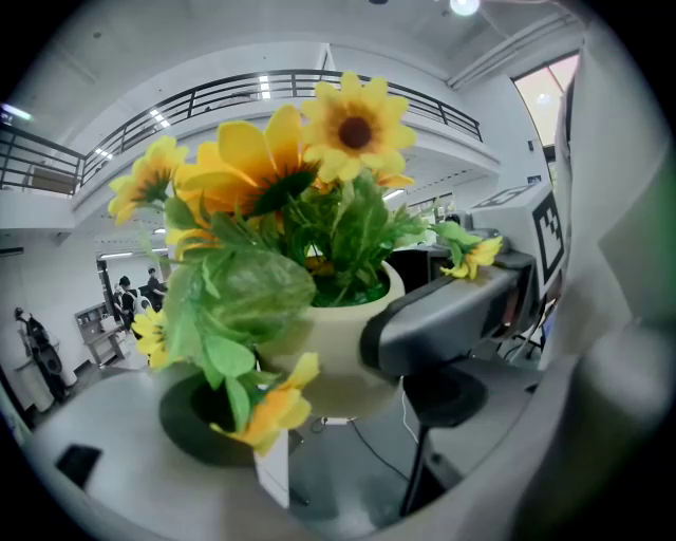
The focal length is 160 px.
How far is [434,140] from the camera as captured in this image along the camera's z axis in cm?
168.5
